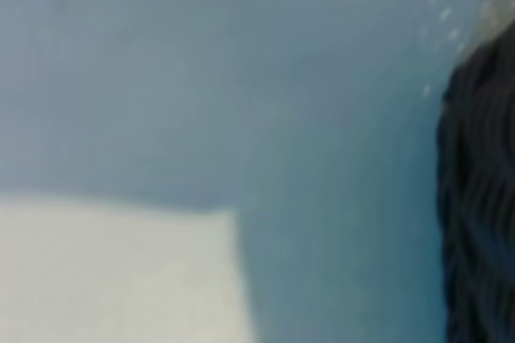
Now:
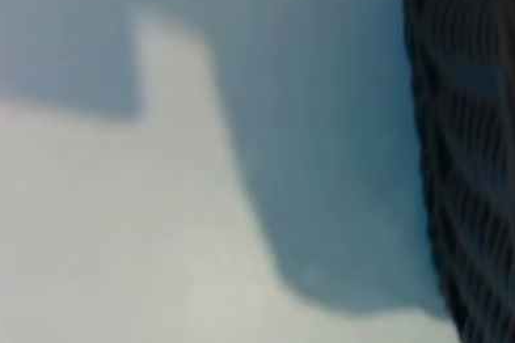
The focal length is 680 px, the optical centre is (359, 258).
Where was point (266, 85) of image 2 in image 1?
[291, 258]
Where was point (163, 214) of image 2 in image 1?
out of view
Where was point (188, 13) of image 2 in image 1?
[213, 188]
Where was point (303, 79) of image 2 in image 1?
[330, 250]
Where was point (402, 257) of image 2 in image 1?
out of view
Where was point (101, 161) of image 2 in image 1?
out of view
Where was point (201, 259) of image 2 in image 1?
out of view
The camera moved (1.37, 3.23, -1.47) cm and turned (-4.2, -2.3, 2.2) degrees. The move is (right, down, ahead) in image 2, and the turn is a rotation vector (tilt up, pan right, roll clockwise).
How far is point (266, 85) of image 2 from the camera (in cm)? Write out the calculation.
In image 1: (291, 258)
Lens distortion: small
Corrected for the turn = (291, 258) rotated by (4.2, 2.3, -2.2) degrees = (317, 210)
Shift in y = 210 − 85 = 125 px
Pixels from centre = 210 − 258 = -48 px
Depth = (focal length × move down − pixels from centre × move ahead) / shift = (680 × 3.23 − (-48) × (-1.47)) / 125 = (2196.4 − 70.56) / 125 = 2125.84 / 125 = 17.0 cm
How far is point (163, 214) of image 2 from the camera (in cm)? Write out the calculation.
In image 1: out of view, so can't triangulate
Depth by eye ≈ 17.3 cm
